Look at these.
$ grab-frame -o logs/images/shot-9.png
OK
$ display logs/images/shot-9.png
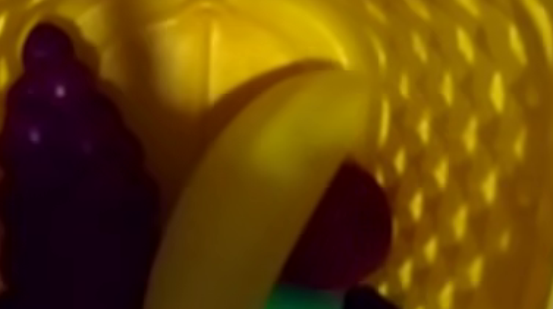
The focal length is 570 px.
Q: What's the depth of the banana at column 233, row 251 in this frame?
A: 16.8 cm or so.
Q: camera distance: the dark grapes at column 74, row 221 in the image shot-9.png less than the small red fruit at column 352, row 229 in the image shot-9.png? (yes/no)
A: Yes
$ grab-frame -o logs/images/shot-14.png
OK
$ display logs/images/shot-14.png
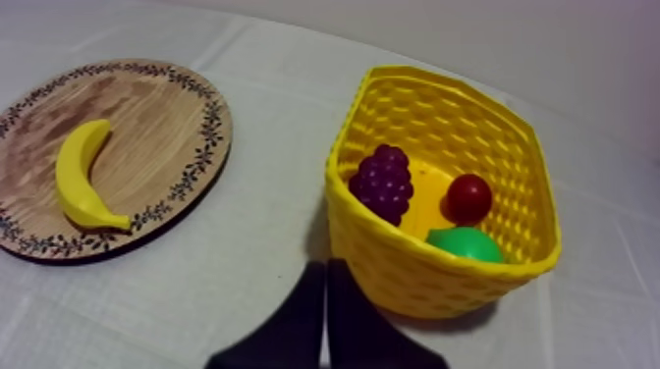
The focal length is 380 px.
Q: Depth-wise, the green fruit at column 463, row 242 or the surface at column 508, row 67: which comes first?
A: The green fruit at column 463, row 242 is closer.
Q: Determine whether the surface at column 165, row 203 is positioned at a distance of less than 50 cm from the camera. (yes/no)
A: Yes
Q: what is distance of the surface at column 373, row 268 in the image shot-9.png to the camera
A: Roughly 20.3 cm from the viewpoint.
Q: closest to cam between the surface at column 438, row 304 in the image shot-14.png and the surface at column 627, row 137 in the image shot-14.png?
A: The surface at column 438, row 304 in the image shot-14.png.
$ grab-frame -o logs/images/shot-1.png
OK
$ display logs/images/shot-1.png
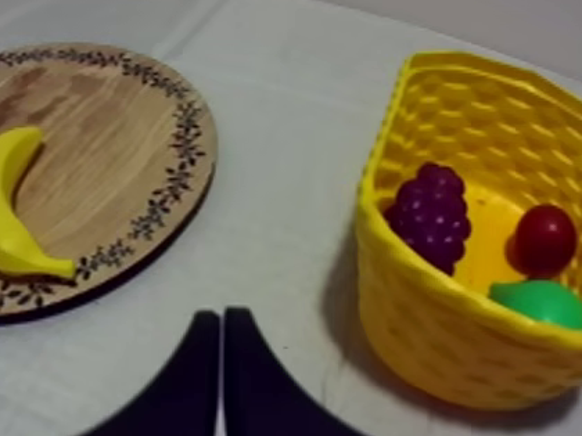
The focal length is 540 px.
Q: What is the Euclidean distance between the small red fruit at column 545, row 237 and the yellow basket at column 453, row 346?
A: About 14.8 cm, straight-line.
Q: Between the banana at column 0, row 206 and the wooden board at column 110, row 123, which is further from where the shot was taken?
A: The wooden board, by depth.
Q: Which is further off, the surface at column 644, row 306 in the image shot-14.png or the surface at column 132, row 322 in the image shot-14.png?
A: It's the surface at column 644, row 306 in the image shot-14.png.
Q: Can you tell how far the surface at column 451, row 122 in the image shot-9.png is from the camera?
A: About 18.7 cm.
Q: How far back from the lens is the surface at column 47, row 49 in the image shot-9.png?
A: Roughly 16.0 cm.
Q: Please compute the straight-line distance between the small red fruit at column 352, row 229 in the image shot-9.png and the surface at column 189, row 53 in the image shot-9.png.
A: ~8.6 cm
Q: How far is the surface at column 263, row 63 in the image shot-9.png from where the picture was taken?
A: It's about 21.3 cm away.
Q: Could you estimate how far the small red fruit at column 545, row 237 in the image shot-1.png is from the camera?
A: I'd estimate 33.4 cm.
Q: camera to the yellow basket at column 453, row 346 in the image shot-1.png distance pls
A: It's about 23.2 cm away.
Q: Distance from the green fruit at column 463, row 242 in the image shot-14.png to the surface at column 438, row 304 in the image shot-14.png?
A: I'd say 5.7 cm.
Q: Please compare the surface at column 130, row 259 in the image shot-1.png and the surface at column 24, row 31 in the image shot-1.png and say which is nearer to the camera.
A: The surface at column 130, row 259 in the image shot-1.png is in front.
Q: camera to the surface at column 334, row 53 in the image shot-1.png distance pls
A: Somewhere near 52.0 cm.
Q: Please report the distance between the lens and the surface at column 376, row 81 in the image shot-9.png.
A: Maybe 21.6 cm.
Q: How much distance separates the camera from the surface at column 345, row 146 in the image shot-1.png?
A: Its depth is about 42.1 cm.
